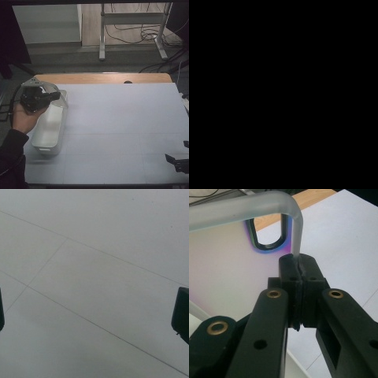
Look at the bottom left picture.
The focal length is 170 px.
* **the bare mat @ x=90, y=268/the surface at x=72, y=212 farther from lens:** The surface at x=72, y=212
* **the surface at x=171, y=311/the surface at x=185, y=257 farther from lens:** The surface at x=185, y=257
* **the surface at x=147, y=286/the surface at x=48, y=342 farther from lens:** The surface at x=147, y=286
* **the surface at x=72, y=323/the surface at x=119, y=230 farther from lens:** The surface at x=119, y=230
* **the bare mat @ x=90, y=268 to the surface at x=119, y=230 dist:** 80 mm
* **the surface at x=48, y=342 to the surface at x=72, y=323 dist:** 32 mm
